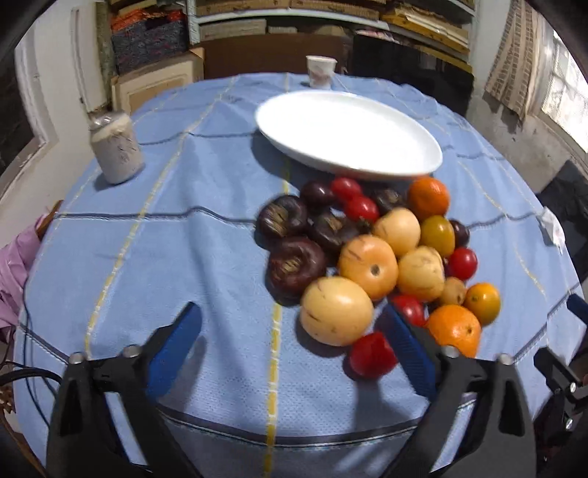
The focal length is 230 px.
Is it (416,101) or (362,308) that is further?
(416,101)

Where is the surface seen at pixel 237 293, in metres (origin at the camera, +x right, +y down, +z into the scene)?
(-0.037, 0.036, 0.151)

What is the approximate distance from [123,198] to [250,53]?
1263 millimetres

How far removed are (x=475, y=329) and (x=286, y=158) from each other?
251mm

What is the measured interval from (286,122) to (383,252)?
249 mm

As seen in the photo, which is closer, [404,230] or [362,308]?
[362,308]

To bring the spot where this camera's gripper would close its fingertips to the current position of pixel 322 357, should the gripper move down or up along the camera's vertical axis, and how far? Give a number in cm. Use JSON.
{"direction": "down", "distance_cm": 3.8}

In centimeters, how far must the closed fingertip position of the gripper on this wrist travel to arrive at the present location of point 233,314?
4.2

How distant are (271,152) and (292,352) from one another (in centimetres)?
22.7

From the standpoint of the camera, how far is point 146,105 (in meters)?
0.420

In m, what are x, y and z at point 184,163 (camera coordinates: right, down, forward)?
(-0.132, -0.097, 0.246)

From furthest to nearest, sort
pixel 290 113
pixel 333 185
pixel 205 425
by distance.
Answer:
pixel 290 113
pixel 333 185
pixel 205 425

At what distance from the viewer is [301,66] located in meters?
1.035

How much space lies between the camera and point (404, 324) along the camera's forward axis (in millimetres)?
84

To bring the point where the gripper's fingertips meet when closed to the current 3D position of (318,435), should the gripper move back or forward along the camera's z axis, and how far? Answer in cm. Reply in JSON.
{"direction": "back", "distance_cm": 3.5}

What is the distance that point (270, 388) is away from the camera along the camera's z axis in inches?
4.44

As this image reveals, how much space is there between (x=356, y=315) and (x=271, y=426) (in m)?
0.082

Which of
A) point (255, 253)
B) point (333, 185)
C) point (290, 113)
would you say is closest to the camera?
point (255, 253)

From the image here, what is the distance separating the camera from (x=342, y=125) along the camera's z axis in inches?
12.13

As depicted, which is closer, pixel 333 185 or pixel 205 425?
pixel 205 425

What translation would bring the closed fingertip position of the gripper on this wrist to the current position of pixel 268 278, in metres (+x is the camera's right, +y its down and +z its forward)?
(-0.016, -0.008, 0.031)

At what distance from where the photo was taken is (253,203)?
20.9 cm

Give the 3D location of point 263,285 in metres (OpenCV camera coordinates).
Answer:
(-0.020, 0.030, 0.158)

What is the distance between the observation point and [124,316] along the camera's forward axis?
0.133 m

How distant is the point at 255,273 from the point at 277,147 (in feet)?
0.446

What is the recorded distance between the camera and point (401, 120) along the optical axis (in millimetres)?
305

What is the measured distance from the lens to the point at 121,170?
8.64 inches
